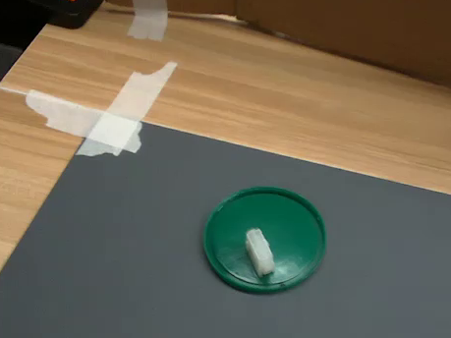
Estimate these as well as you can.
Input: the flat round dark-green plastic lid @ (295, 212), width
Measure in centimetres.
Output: 9
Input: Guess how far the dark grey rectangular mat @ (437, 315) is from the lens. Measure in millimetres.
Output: 415
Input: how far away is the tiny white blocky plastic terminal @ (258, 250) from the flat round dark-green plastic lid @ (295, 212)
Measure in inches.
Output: 2
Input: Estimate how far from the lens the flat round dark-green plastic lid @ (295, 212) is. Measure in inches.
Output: 18
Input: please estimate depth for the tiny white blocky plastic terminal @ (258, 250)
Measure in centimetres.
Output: 41
